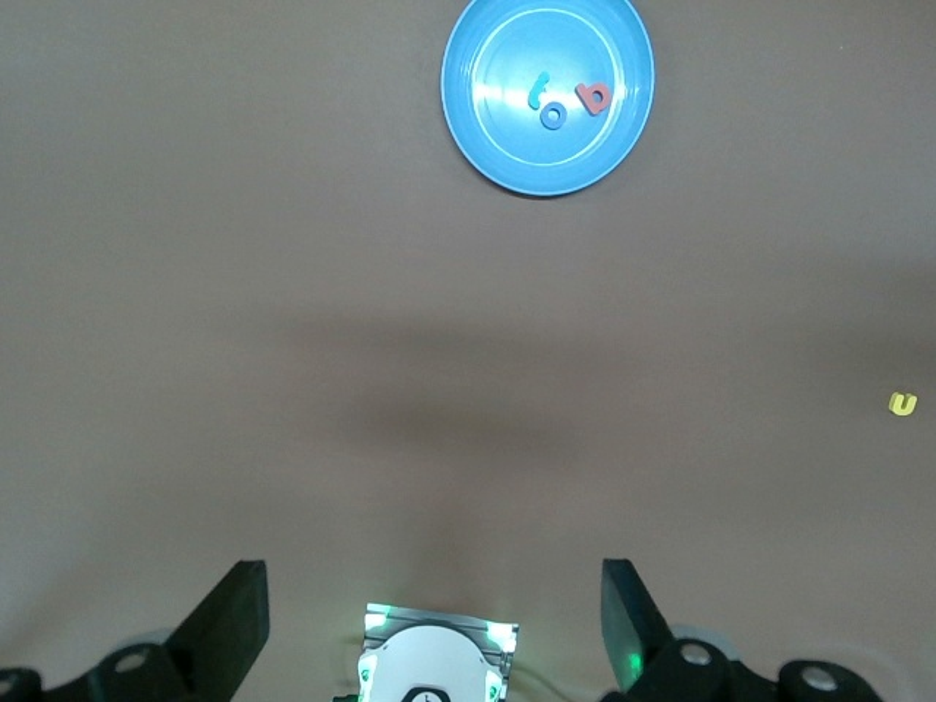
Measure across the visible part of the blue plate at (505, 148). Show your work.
True span: about 19.7 cm
Edges: (440, 98), (653, 98)
Span in pixels = 653 - 440 = 213 px
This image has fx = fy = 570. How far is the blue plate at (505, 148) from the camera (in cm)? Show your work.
Distance from the camera = focal length * true span / span in pixels = 570 * 19.7 / 213 = 52.7 cm
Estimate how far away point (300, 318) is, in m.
0.610
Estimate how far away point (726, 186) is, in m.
0.567
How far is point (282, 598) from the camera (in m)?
0.711
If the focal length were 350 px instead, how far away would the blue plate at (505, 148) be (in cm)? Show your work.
Distance from the camera = focal length * true span / span in pixels = 350 * 19.7 / 213 = 32.4 cm
